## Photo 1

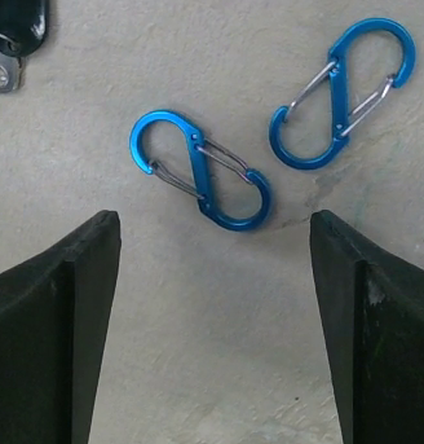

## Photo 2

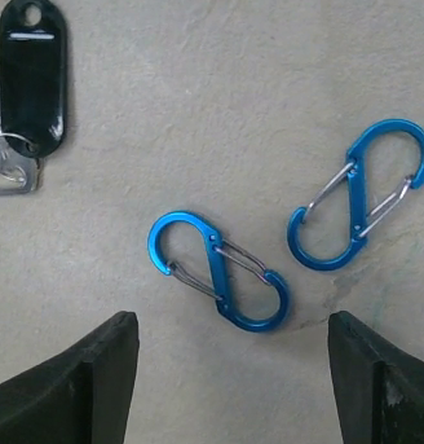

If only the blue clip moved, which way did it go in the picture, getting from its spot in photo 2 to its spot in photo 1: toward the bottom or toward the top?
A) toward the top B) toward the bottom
A)
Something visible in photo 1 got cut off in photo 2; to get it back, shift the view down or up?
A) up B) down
B)
